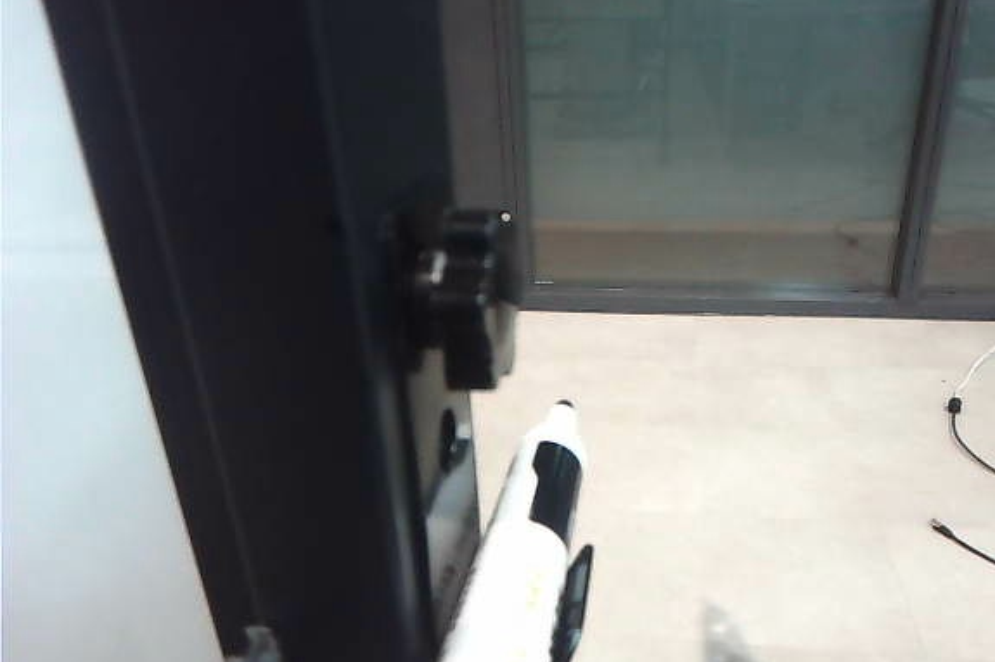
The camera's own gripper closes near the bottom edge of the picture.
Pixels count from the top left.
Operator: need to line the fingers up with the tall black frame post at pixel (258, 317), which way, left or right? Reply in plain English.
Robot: Horizontally, the tall black frame post at pixel (258, 317) is offset from the gripper to the left.
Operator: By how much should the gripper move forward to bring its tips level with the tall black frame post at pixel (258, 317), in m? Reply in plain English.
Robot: The tall black frame post at pixel (258, 317) lies ahead of the gripper tips, along the gripper axis, by 0.008 m.
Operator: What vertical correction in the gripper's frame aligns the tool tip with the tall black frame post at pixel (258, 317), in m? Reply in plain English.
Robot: In the gripper's frame, the vertical correction needed to align with the tall black frame post at pixel (258, 317) is 0.042 m up.
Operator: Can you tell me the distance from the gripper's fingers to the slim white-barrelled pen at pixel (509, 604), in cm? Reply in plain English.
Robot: The gap from the gripper tips to the slim white-barrelled pen at pixel (509, 604) is around 1.4 cm.
